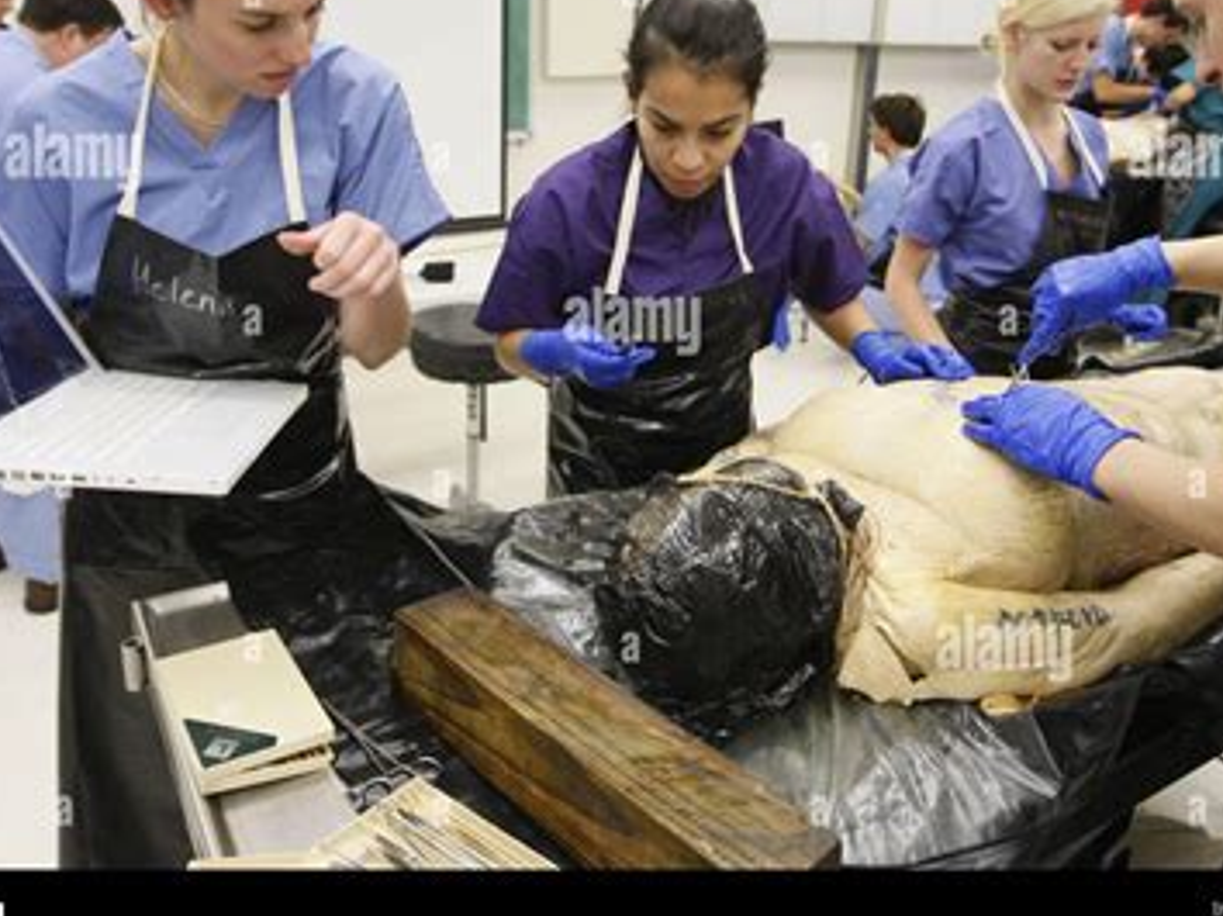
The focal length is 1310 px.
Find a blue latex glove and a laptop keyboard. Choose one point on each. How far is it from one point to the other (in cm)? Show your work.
Blue latex glove: pixel (1045, 433), depth ≈ 123.2 cm
Laptop keyboard: pixel (108, 419), depth ≈ 118.7 cm
Gap across the image ≈ 86.2 cm
Depth gap = 123.2 - 118.7 = 4.5 cm
Total distance = √(gap across the image² + depth gap²) = √(86.2² + 4.5²) = 86.3 cm
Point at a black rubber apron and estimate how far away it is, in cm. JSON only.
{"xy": [164, 527], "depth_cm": 131.8}
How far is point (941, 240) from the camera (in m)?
2.049
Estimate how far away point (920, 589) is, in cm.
123.5
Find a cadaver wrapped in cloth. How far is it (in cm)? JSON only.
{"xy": [920, 551], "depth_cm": 127.4}
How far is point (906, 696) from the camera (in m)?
1.191
